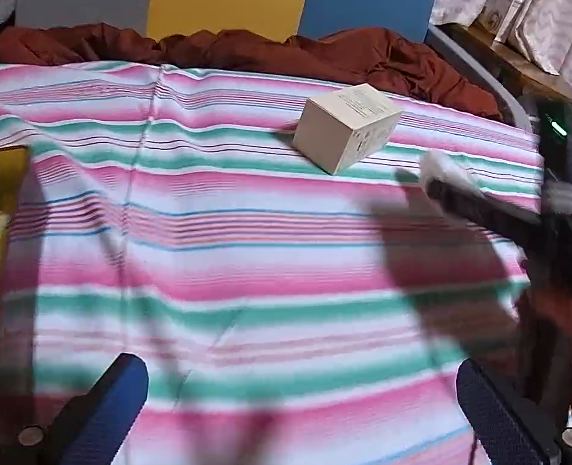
1. Please report how much more distance separates the camera from point (203, 67) than from point (531, 272). (in cm) Number only.
23.6
2. Tell me how far it is between point (552, 223) and point (41, 136). (in cm) Number only.
38.2
3. Which is at less depth: point (552, 223) or point (270, 272)?
point (552, 223)
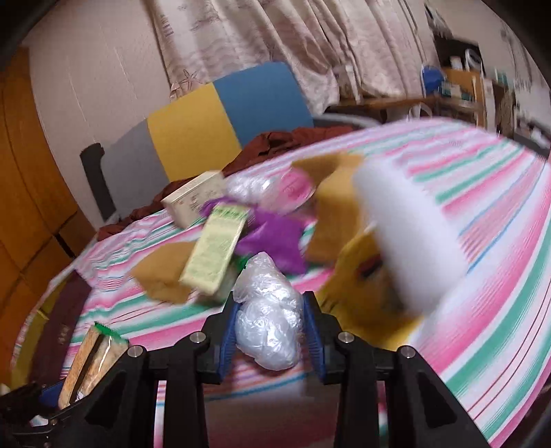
4. Please report how much more distance separates the camera from point (141, 297) than from point (294, 274). (in cm) Number only.
4.4
5. Tell me how far it is between point (130, 216) and point (294, 274). (in cm) Number only.
68.4
6. Which is at less depth: point (355, 140) or point (130, 216)?
point (355, 140)
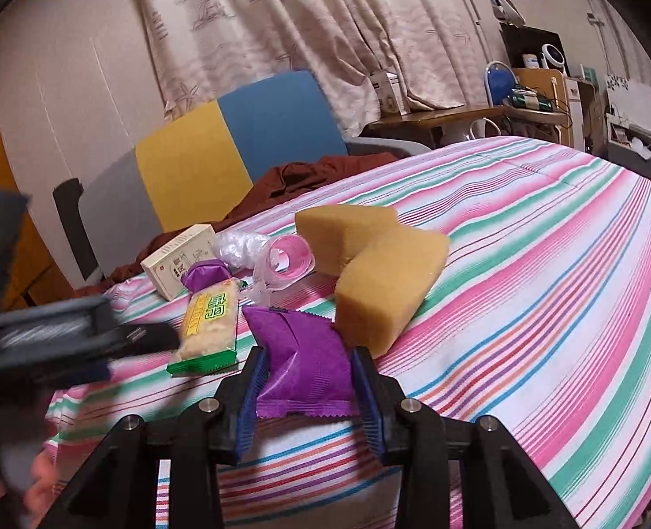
7. Please report how much more distance separates the camera from point (484, 211) than from point (475, 271). (in cm) Number only.
6.5
8. Tell me how far it is between point (126, 302) and point (475, 271). (in cm) Number only.
46.6
9. Which is at less depth: point (412, 280) or point (493, 431)?
point (493, 431)
